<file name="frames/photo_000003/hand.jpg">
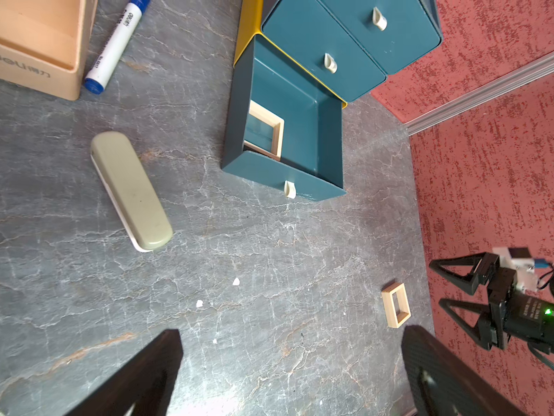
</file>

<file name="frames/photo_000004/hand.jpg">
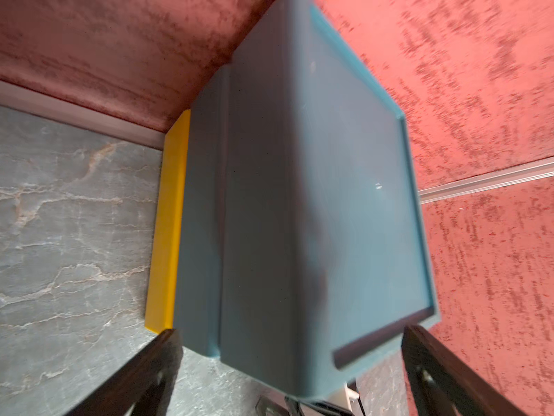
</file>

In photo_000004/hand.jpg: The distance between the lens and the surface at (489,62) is 218 mm.
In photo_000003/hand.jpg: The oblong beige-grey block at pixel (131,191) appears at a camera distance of 214 mm.
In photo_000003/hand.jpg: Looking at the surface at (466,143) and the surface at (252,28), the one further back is the surface at (466,143).
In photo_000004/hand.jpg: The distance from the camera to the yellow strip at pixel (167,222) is 234 mm.
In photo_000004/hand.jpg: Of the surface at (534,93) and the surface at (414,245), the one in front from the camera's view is the surface at (414,245).
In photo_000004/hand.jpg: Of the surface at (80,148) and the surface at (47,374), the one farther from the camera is the surface at (80,148).
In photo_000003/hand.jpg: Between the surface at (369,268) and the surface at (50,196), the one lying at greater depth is the surface at (369,268).
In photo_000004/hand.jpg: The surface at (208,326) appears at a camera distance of 148 mm.
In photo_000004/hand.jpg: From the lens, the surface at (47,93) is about 250 mm away.
